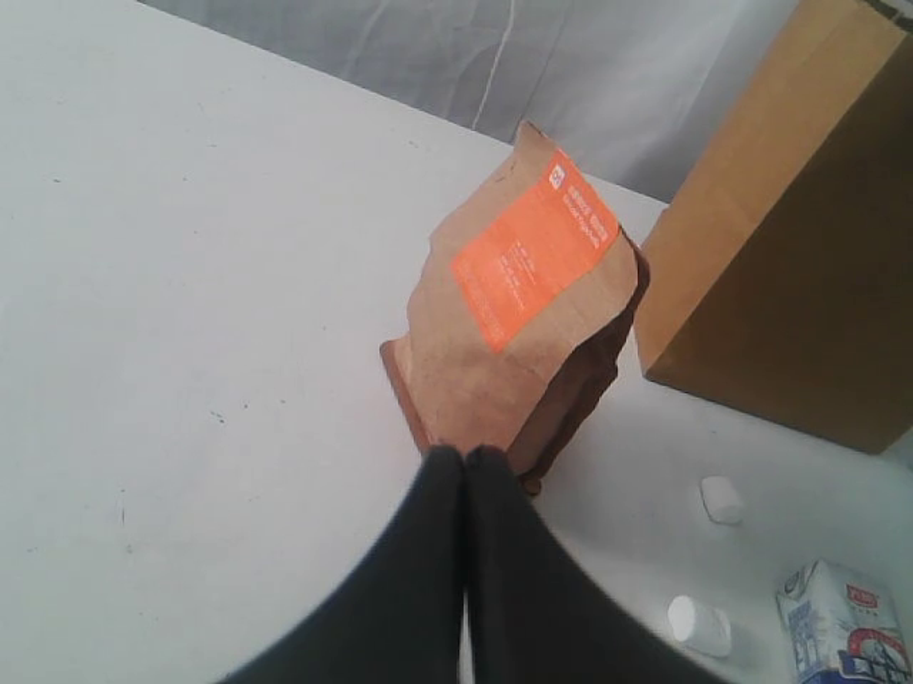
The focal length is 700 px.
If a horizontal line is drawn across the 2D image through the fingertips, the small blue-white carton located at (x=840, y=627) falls below it.
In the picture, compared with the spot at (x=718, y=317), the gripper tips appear lower.
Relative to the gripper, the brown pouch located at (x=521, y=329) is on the right.
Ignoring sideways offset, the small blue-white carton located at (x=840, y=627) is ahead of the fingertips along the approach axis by 19 cm.
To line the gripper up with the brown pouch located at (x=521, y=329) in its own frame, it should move 3 cm right and 5 cm down.
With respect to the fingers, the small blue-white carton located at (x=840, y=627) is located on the right.
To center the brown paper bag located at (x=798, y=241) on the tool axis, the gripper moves 20 cm right and 4 cm down.
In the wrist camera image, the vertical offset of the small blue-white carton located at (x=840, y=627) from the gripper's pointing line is 21 cm down.
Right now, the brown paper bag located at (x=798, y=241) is 37 cm from the gripper tips.
